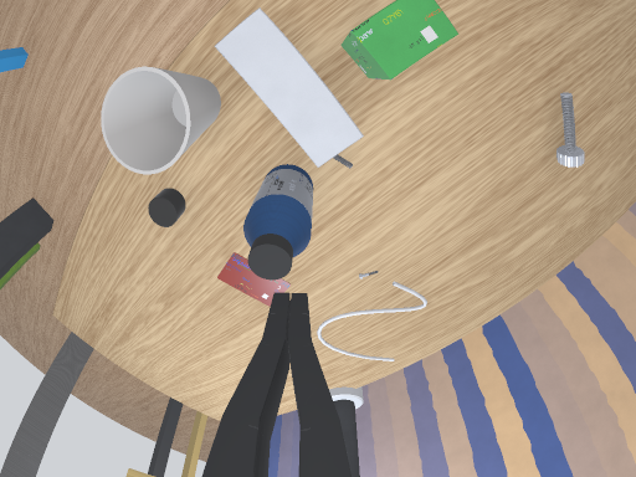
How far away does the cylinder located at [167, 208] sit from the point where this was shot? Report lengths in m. 0.28 metres.
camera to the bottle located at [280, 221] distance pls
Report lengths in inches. Looks like 8 inches.
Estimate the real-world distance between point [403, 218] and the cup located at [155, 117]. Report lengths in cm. 28 centimetres
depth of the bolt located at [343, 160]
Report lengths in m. About 0.27 metres from the camera.
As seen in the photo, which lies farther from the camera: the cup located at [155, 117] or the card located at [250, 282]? The card is further.
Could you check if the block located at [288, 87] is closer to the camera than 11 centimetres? No
